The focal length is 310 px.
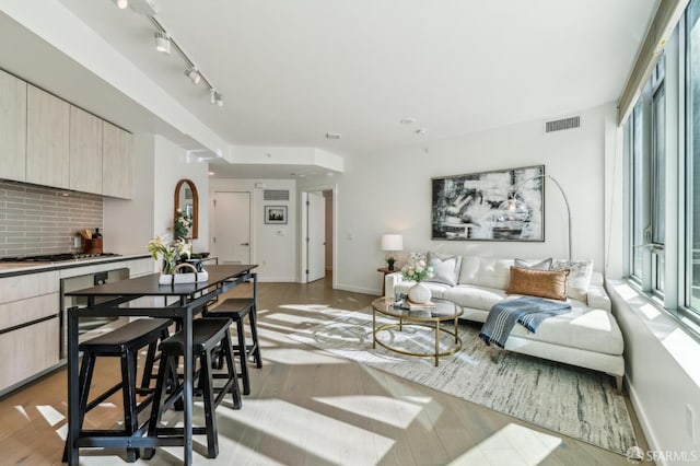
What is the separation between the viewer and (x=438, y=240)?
493 cm

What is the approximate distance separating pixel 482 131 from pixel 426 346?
10.4ft

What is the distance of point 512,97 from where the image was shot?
3.42m

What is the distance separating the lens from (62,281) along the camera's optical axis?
8.43 ft

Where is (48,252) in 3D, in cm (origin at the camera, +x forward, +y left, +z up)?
(313, 303, -19)

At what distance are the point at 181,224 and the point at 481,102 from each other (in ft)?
13.4

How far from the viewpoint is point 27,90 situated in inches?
99.3

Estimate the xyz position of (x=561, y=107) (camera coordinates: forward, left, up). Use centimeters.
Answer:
(369, -251, 148)

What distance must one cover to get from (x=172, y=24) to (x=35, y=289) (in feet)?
7.27

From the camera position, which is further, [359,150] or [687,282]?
[359,150]

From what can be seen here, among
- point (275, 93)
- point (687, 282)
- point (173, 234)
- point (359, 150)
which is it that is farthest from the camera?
point (359, 150)

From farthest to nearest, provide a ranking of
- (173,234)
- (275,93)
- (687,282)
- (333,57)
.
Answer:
(173,234) > (275,93) > (333,57) > (687,282)

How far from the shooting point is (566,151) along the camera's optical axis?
12.7 feet

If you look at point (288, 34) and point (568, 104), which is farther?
point (568, 104)

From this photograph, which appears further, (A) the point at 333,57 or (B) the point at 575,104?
(B) the point at 575,104

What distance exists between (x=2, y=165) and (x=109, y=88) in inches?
38.4

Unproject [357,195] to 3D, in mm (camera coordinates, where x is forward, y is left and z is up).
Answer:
(5961, -136, 722)

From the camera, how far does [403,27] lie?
88.8 inches

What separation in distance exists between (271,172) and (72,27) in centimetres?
402

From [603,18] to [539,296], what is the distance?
2.50 metres

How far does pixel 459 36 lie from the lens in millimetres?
2346

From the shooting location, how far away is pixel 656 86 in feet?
8.63

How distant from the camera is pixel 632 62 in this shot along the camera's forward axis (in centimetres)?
273
